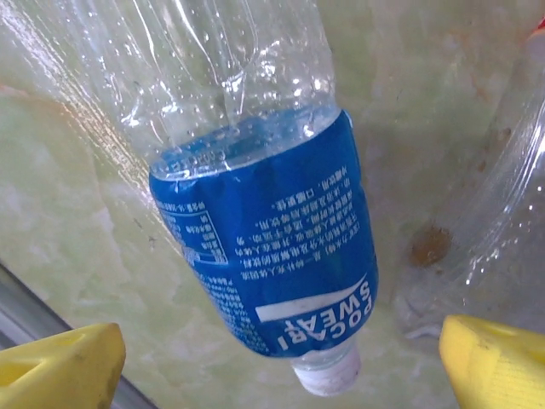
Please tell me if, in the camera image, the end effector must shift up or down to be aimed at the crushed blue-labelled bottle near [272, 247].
For the jaws to point directly at the crushed blue-labelled bottle near [272, 247], the camera frame direction is up.
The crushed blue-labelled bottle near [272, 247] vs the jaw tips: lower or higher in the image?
In the image, the crushed blue-labelled bottle near [272, 247] appears higher than the jaw tips.
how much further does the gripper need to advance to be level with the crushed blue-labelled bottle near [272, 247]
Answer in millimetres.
For the fingertips to be even with the crushed blue-labelled bottle near [272, 247], the arm must advance 8 mm.
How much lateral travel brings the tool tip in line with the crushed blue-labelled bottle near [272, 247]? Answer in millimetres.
The left-right offset of the crushed blue-labelled bottle near [272, 247] with respect to the end effector is 2 mm left.
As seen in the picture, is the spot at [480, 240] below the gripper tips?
No.
